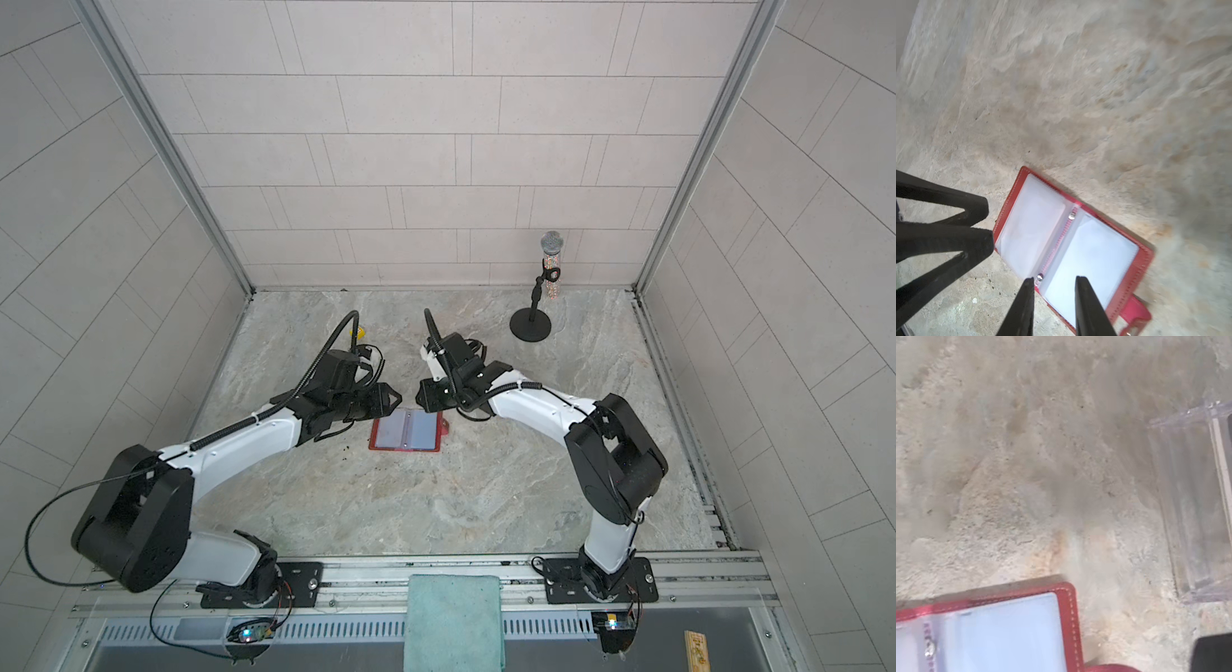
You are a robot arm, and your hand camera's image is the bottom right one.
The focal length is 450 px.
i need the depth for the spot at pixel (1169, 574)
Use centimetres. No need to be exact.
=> Approx. 28 cm.
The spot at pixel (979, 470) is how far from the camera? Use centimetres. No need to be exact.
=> Approx. 20 cm.
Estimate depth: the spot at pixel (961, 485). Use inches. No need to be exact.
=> Approx. 8 in.
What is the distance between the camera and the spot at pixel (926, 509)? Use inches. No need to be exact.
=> Approx. 7 in.
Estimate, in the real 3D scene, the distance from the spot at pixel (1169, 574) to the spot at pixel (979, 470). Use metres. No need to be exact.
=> Approx. 0.13 m.
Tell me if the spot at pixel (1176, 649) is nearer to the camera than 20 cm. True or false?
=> False.
